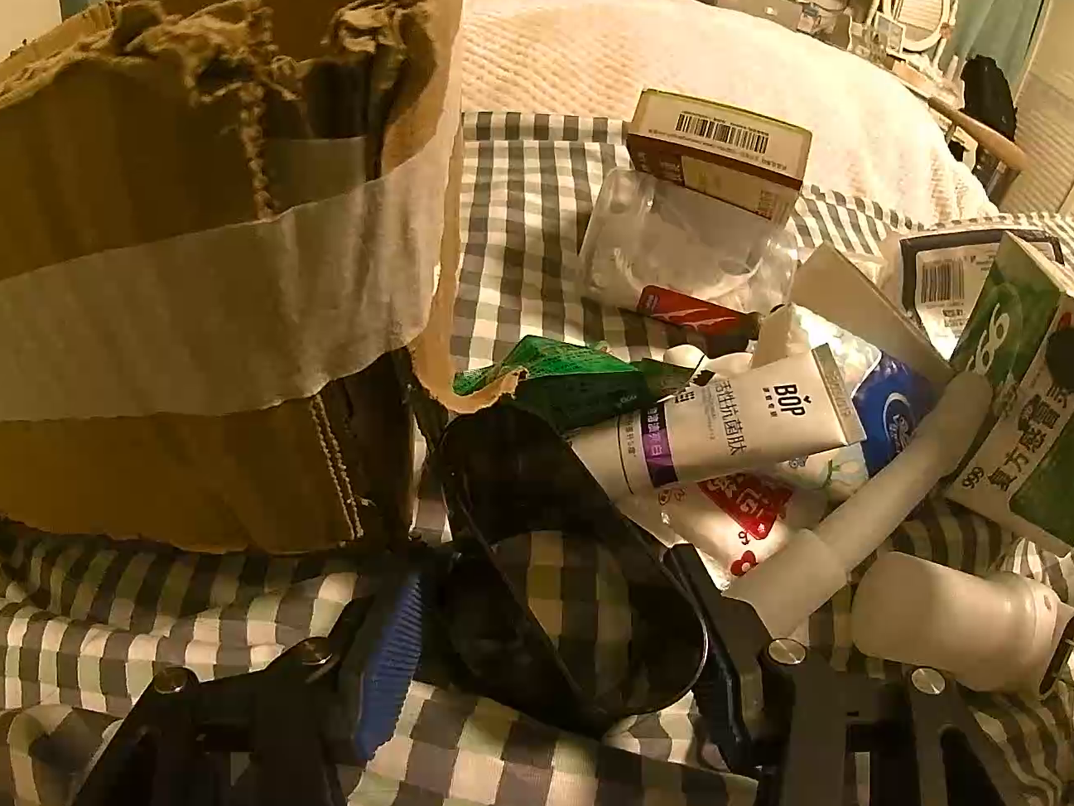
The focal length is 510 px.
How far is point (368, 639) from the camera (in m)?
0.081
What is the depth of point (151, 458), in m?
0.079
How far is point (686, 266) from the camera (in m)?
0.200
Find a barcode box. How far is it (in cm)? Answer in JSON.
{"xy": [744, 158], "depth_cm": 16.4}
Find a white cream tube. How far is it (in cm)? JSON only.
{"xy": [776, 412], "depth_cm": 11.7}
